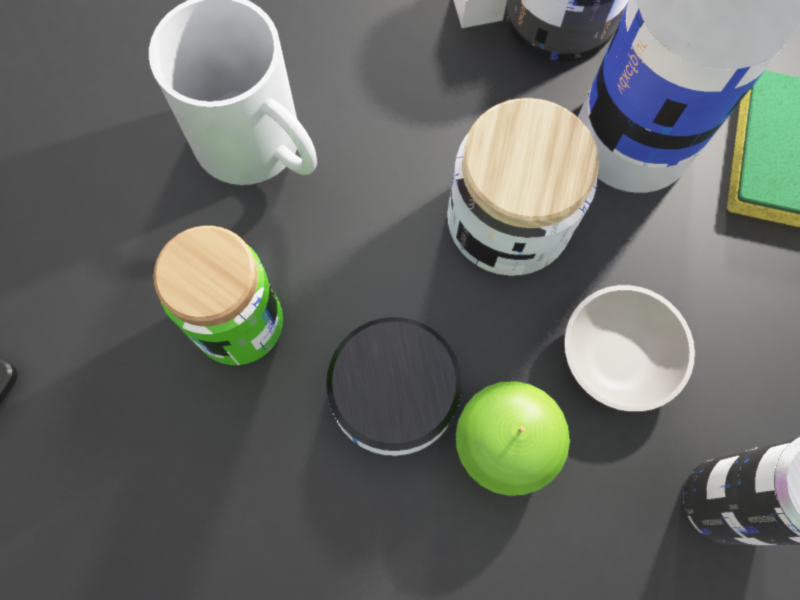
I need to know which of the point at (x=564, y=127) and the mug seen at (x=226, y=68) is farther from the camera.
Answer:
the mug seen at (x=226, y=68)
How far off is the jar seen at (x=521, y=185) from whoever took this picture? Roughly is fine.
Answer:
464 mm
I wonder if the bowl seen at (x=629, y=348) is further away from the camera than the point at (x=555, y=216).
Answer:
yes
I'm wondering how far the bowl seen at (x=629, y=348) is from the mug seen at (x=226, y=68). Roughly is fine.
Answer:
340 mm
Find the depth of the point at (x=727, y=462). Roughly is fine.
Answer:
453 mm
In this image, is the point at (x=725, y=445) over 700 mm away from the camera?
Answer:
no
